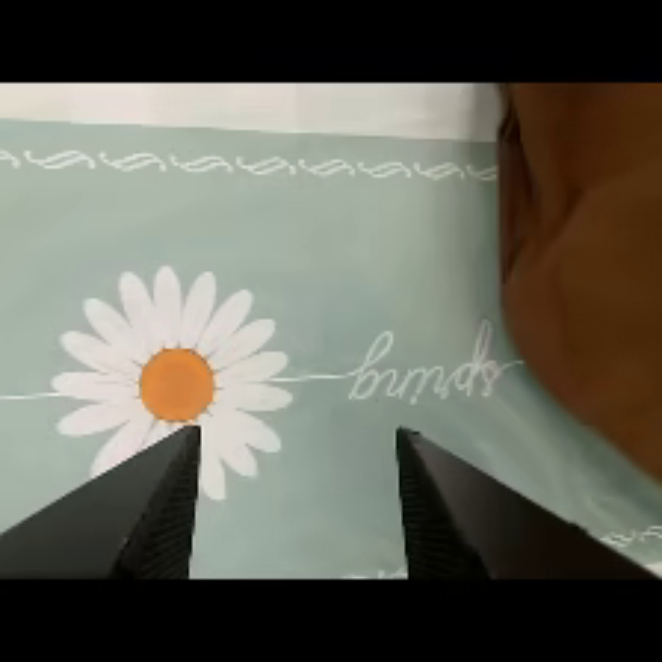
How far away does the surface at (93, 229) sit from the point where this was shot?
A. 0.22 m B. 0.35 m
B
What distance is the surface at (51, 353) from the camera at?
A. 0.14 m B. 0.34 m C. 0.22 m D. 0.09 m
B
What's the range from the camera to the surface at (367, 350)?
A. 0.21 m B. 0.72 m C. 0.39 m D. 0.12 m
C
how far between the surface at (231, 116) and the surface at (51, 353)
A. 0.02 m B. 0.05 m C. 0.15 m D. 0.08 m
C
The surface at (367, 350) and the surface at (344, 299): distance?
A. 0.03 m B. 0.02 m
A
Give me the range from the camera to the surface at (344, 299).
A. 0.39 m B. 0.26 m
A
